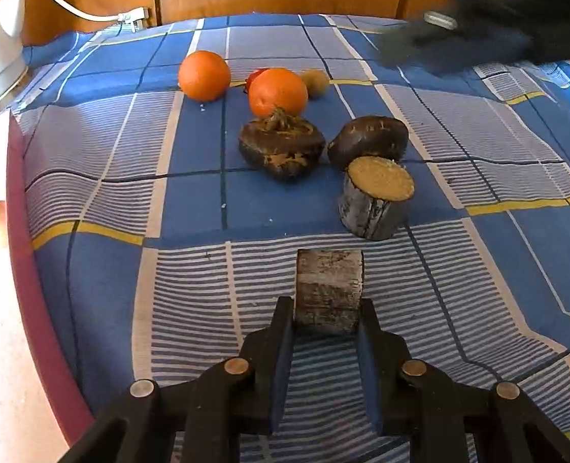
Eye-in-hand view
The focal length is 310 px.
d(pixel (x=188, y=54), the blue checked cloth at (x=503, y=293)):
33.5 centimetres
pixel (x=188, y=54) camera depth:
27.2 centimetres
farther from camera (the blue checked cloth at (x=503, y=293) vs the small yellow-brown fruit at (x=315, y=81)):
the small yellow-brown fruit
